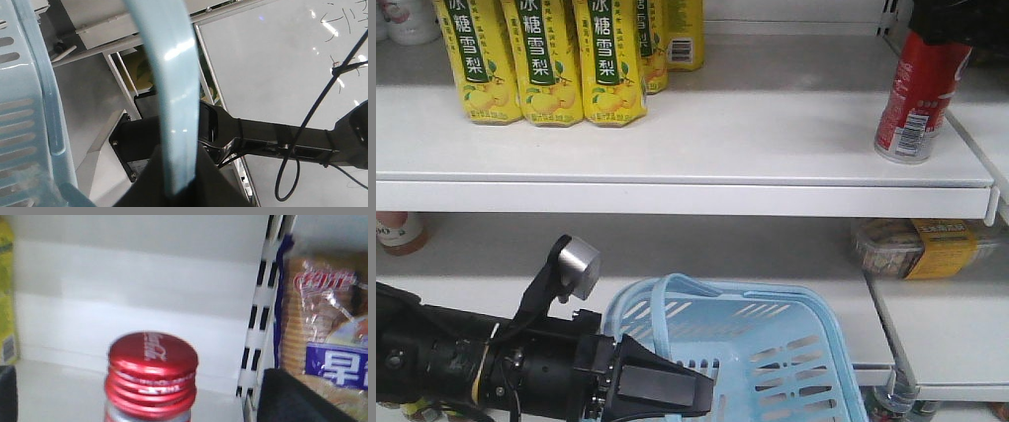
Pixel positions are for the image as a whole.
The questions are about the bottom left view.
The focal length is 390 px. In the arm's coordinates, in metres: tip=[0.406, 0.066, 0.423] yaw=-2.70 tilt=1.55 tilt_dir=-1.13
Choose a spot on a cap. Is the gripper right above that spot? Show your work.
Cap: pixel (153, 369)
Spot straight below the gripper: (142, 393)
Error right in the picture ≈ 0.002 m
Error up in the picture ≈ -0.012 m, after correcting for the viewing angle (in raw pixels, the point is above the landing spot)
Picture right, in the arm's axes = (cos(yaw), sin(yaw)) = (cos(-2.70), sin(-2.70)) = (-0.904, -0.427)
Picture up, in the arm's axes = (-sin(yaw), cos(yaw)) = (0.427, -0.904)
Move = error right · picture right + error up · picture up = 0.002 · (-0.904, -0.427) + (-0.012) · (0.427, -0.904) = (-0.007, 0.010) m
Goal = tip + move = (0.406, 0.066) + (-0.007, 0.010) = (0.399, 0.076) m
Length of the move = √((-0.007)² + 0.010²) = 0.012 m
Lined up (within 0.02 m)? 0.012 < 0.02, so yes
